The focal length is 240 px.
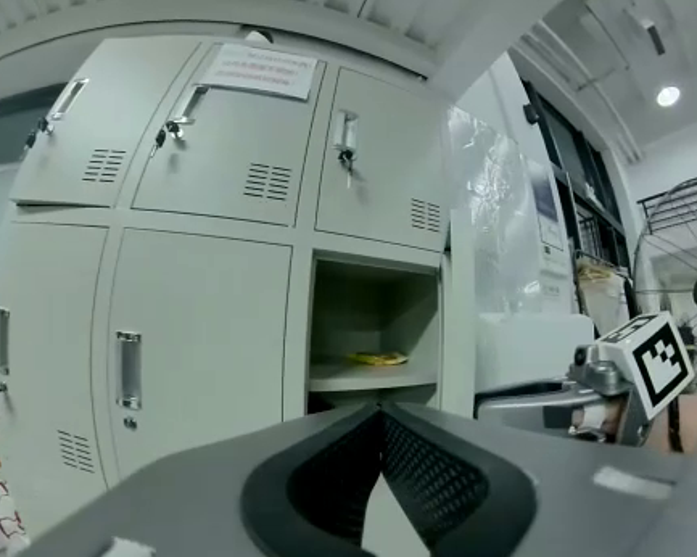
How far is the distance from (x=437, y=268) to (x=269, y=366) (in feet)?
1.094

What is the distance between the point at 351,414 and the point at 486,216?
682 mm

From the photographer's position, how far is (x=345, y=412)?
3.84 inches

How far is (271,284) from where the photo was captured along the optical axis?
0.350 meters

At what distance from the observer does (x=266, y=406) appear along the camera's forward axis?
31.4 cm

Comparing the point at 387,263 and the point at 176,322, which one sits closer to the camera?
the point at 176,322

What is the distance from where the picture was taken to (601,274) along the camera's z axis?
1220mm

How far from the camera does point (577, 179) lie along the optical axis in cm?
217.8

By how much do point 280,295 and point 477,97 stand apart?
1.913 meters

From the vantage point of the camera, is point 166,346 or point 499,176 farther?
point 499,176

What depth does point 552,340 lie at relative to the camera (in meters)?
0.430

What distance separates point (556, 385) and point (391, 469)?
8.11 inches

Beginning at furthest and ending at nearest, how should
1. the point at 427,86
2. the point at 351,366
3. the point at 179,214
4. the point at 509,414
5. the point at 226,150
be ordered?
the point at 427,86 → the point at 351,366 → the point at 226,150 → the point at 179,214 → the point at 509,414

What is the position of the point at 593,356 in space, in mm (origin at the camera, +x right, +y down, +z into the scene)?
(224, 71, 151)

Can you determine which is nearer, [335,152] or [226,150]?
[226,150]

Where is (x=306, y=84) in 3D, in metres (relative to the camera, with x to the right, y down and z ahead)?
(-0.096, -0.395, 0.430)

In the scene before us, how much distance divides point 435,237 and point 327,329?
0.452m

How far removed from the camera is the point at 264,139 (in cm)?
38.7

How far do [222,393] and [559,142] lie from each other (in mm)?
4265

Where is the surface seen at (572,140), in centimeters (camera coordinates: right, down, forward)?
(348.2, -232.5, 264.6)

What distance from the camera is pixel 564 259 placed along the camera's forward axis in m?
1.263

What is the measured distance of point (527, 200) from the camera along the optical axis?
2.264ft

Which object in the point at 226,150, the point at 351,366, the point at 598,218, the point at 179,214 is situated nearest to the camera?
the point at 179,214
